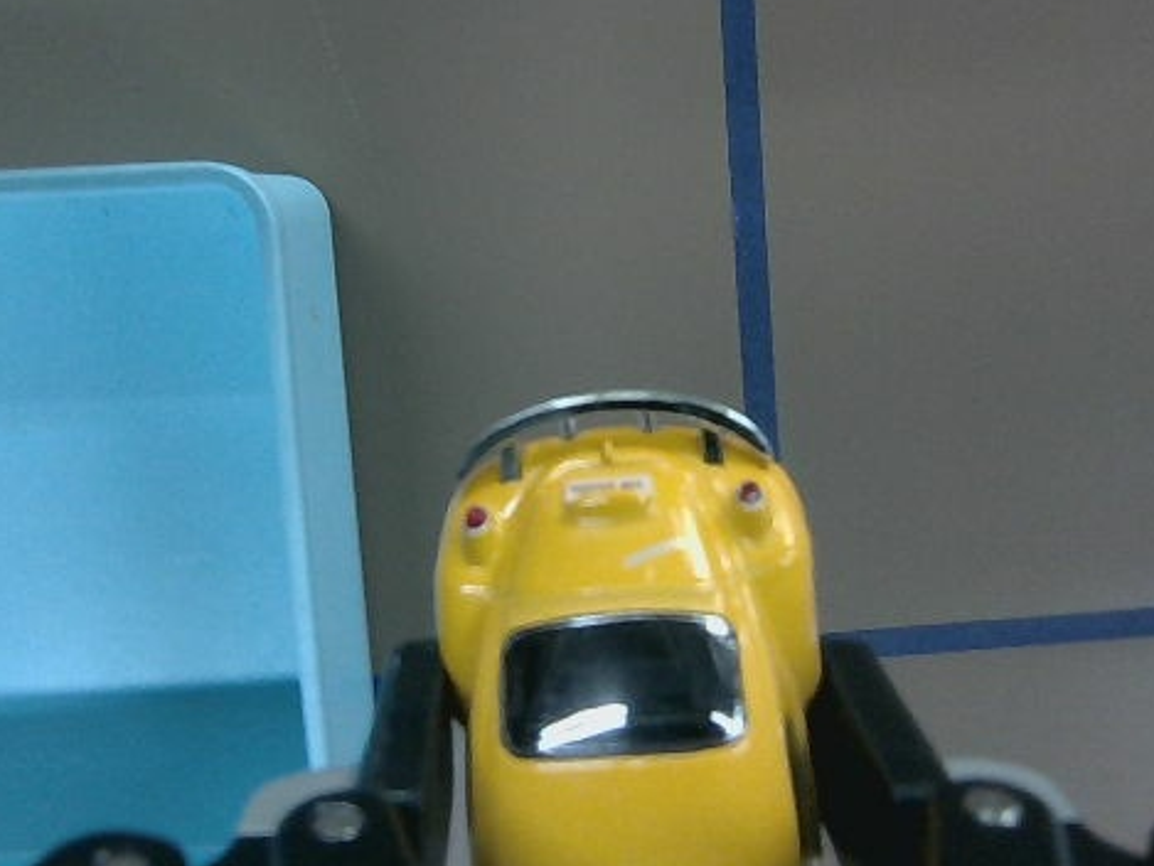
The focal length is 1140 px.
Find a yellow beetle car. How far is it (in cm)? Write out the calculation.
Pixel: (623, 572)
Edges: (439, 638), (815, 638)
Size in the image = 815 - 439 = 376 px
Real size: about 4.9 cm
Distance = focal length * real size / size in the image = 1140 * 4.9 / 376 = 14.9 cm
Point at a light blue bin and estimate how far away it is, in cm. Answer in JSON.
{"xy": [60, 589], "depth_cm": 36.6}
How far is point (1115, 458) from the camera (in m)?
0.353
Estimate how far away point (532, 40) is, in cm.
33.7
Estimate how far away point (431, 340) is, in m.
0.352
